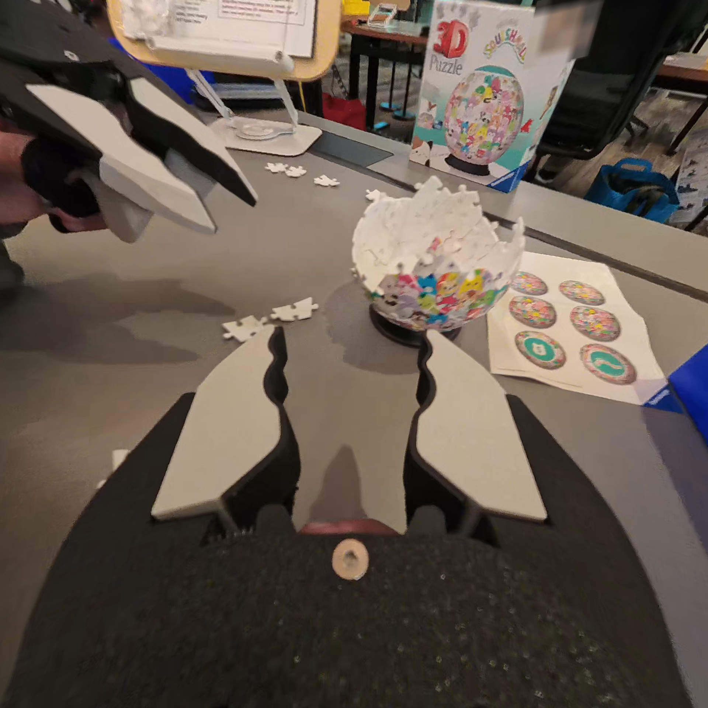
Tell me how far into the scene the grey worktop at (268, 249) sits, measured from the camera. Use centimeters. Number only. 35.4
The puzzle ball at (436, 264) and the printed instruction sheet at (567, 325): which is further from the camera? printed instruction sheet
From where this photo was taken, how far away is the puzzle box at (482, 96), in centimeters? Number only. 42.9
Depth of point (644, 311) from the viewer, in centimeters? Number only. 31.3
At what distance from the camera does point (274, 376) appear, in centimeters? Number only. 9.7
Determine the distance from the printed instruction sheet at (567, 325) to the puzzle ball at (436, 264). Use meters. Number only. 0.193
